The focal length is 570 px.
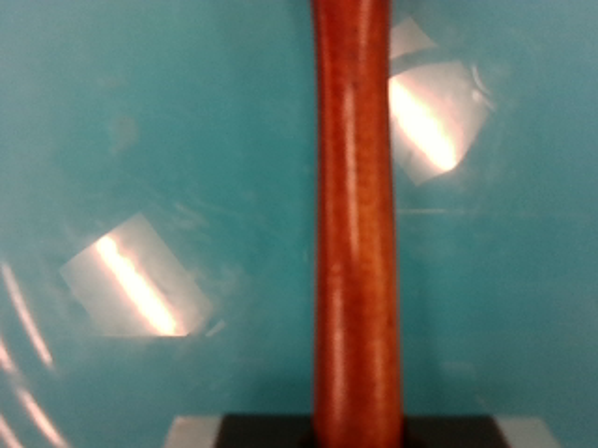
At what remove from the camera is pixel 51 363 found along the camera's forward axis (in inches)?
3.17

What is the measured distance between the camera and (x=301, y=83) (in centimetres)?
8.2

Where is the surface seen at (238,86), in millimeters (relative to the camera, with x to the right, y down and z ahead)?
(-10, -20, 83)

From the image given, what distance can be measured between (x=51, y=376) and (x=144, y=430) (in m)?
0.015

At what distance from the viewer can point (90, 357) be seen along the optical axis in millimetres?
81

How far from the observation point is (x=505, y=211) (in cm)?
7.9

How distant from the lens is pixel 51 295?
0.268 ft

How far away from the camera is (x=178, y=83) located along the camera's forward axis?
8.3cm

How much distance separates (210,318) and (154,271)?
10 mm

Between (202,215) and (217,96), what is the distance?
0.057ft

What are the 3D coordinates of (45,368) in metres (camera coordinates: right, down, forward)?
(-0.037, 0.020, 0.080)

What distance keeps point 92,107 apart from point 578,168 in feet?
0.228

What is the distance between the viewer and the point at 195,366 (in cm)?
8.0

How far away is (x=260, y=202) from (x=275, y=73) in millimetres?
19

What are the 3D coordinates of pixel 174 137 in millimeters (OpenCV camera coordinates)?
(-19, -12, 83)

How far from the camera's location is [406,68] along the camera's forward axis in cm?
8.2

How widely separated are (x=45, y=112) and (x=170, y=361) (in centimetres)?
4.1

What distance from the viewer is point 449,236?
0.079m
